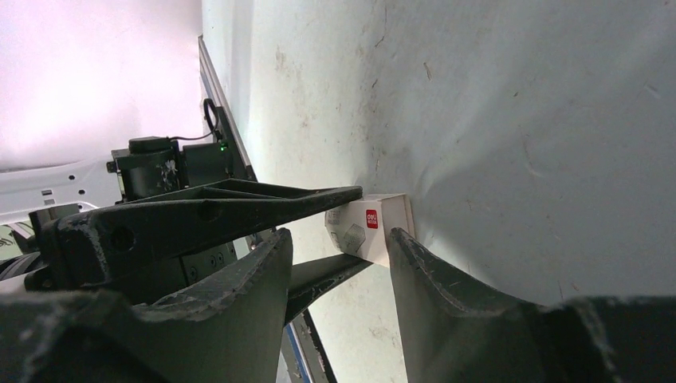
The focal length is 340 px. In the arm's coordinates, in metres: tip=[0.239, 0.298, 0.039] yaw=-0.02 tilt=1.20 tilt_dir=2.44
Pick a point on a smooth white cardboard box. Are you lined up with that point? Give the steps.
Smooth white cardboard box: pixel (359, 223)
Going straight down, the gripper lands at: (339, 233)
Error right in the picture ≈ -0.011 m, ignoring height (the point only appears right of the landing spot because of the viewpoint)
Error up in the picture ≈ -0.002 m
Picture right, in the arm's axes = (cos(yaw), sin(yaw)) = (cos(-0.02), sin(-0.02)) = (1.000, -0.020)
Picture up, in the arm's axes = (-sin(yaw), cos(yaw)) = (0.020, 1.000)
Move = error right × picture right + error up × picture up = -0.011 × (1.000, -0.020) + (-0.002) × (0.020, 1.000) = (-0.011, -0.002) m
Target = tip + move = (0.239, 0.298) + (-0.011, -0.002) = (0.228, 0.296) m
Length of the move = √((-0.011)² + (-0.002)²) = 0.011 m
Lined up (within 0.02 m)? 0.011 < 0.02, so yes
